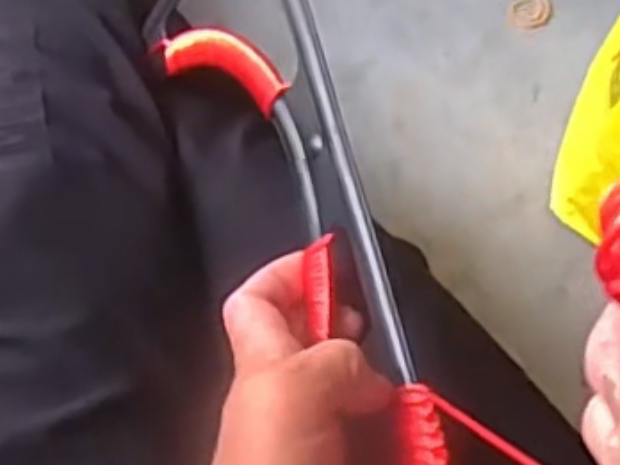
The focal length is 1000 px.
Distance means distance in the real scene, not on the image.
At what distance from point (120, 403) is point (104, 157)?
0.12 meters

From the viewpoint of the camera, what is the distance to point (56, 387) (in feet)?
1.31

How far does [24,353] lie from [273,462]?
133 mm

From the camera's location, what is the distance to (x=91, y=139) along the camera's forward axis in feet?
1.57

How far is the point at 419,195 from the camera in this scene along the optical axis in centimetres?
78.6

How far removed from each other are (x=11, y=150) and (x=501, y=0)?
495 millimetres

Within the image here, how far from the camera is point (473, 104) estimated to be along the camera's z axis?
808mm

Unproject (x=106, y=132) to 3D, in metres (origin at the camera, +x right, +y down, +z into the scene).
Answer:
(-0.099, -0.048, 0.485)

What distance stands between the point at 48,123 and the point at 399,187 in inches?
14.32

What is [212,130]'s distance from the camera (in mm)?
518

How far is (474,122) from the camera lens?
0.80 meters

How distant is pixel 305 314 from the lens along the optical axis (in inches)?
16.74

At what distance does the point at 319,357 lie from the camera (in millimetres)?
340

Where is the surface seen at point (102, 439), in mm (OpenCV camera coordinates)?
(-82, 82, 396)

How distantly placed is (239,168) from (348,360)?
0.17 metres

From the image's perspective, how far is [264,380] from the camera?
339mm

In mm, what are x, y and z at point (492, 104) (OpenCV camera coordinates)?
(148, -104, 806)

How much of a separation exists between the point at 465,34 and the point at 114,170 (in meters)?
0.44
